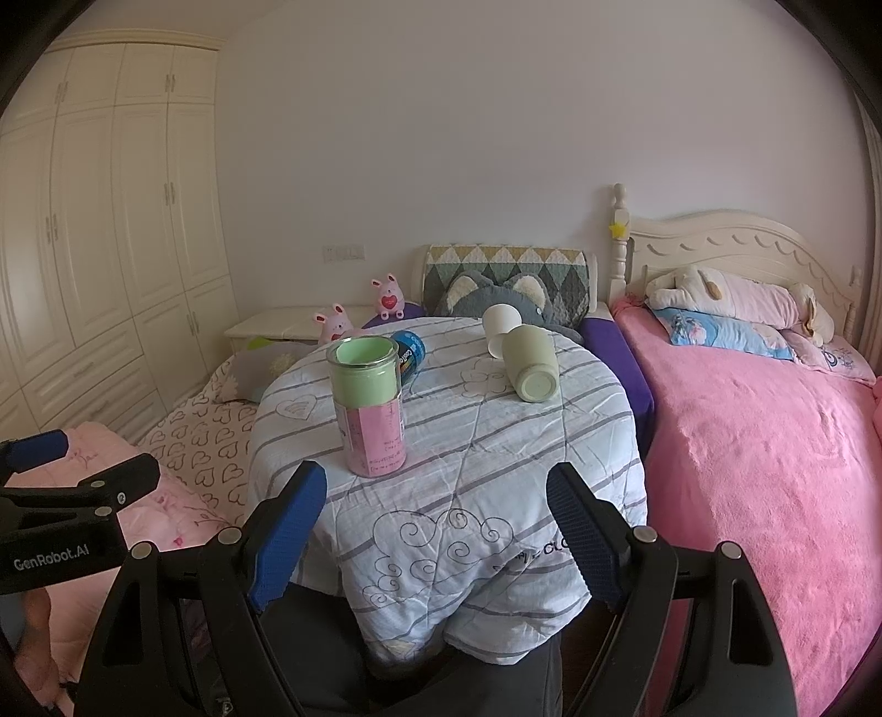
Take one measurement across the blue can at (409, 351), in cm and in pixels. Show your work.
True size ≈ 7.2 cm
Endpoints: (405, 329), (415, 375)
Size in pixels = sqrt((415 - 405)^2 + (375 - 329)^2) = 47 px
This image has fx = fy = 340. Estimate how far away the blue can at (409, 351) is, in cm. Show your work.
Depth = focal length * true size / size in pixels = 340 * 7.2 / 47 = 52.1 cm
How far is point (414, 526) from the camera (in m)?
0.286
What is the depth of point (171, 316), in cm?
151.8
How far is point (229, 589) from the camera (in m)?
0.055
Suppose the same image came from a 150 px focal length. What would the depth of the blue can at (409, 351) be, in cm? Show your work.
Depth = focal length * true size / size in pixels = 150 * 7.2 / 47 = 23.0 cm
